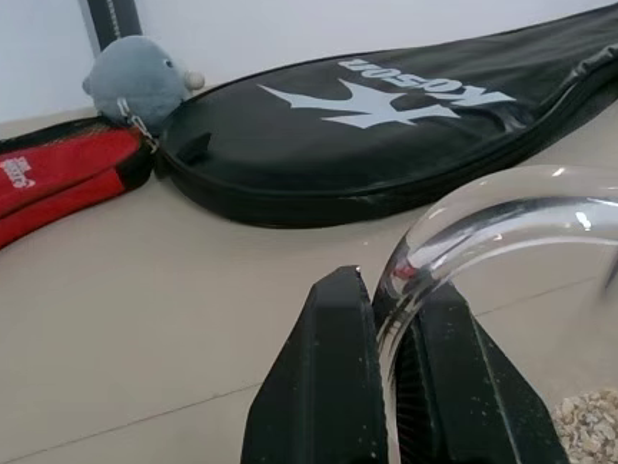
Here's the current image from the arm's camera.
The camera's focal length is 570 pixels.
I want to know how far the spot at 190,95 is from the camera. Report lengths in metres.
Around 0.429 m.
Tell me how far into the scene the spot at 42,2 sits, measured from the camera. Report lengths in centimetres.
Somewhere near 64.3 cm.
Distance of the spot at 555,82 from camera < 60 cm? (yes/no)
yes
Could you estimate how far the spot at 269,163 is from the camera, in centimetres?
Maybe 31.7 cm.
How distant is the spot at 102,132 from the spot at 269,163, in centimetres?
Roughly 14.2 cm in a straight line.
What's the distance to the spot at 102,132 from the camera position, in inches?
Around 15.3 in.
